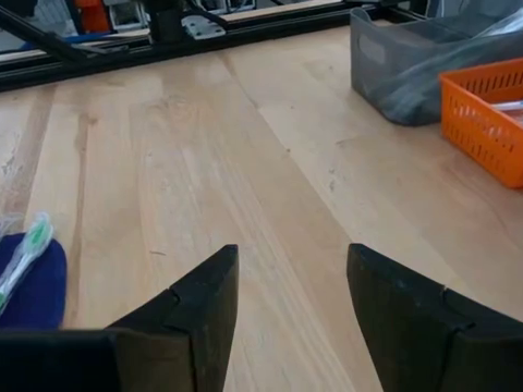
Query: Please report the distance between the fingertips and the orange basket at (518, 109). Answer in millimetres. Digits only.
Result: 276
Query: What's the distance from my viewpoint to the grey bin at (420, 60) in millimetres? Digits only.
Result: 308
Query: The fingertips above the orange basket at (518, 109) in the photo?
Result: no
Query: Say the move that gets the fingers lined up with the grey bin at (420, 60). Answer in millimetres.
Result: right: 132, then up: 61
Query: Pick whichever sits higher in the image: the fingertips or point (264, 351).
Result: the fingertips
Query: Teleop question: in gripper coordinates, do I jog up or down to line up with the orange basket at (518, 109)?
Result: up
